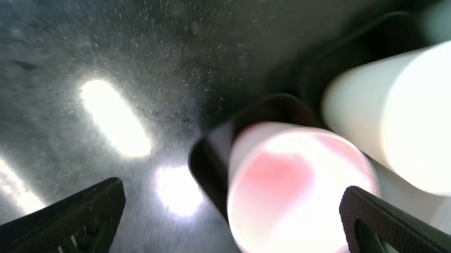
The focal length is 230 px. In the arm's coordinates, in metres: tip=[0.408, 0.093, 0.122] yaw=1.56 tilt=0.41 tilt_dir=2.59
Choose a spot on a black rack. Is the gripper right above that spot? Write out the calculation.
Black rack: at (208, 158)
Where the gripper would land: (203, 157)
Error right in the image ≈ 0.004 m
Error up in the image ≈ -0.001 m
Image right, in the arm's axes = (cos(yaw), sin(yaw)) = (cos(1.56), sin(1.56)) = (0.011, 1.000)
Image up, in the arm's axes = (-sin(yaw), cos(yaw)) = (-1.000, 0.011)
Move = error right · image right + error up · image up = 0.004 · (0.011, 1.000) + (-0.001) · (-1.000, 0.011) = (0.001, 0.004) m
Target = tip + move = (0.408, 0.093) + (0.001, 0.004) = (0.409, 0.097) m
Length of the move = √(0.001² + 0.004²) = 0.004 m
Lined up (within 0.02 m)? 0.004 < 0.02, so yes
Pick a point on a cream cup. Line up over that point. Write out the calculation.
Cream cup: at (394, 105)
Where the gripper would land: (203, 157)
Error right in the image ≈ 0.091 m
Error up in the image ≈ 0.045 m
Image right, in the arm's axes = (cos(yaw), sin(yaw)) = (cos(1.56), sin(1.56)) = (0.011, 1.000)
Image up, in the arm's axes = (-sin(yaw), cos(yaw)) = (-1.000, 0.011)
Move = error right · image right + error up · image up = 0.091 · (0.011, 1.000) + 0.045 · (-1.000, 0.011) = (-0.044, 0.091) m
Target = tip + move = (0.408, 0.093) + (-0.044, 0.091) = (0.364, 0.184) m
Length of the move = √((-0.044)² + 0.091²) = 0.101 m
Lined up to begin with (within 0.02 m)? 0.101 ≥ 0.02, so no
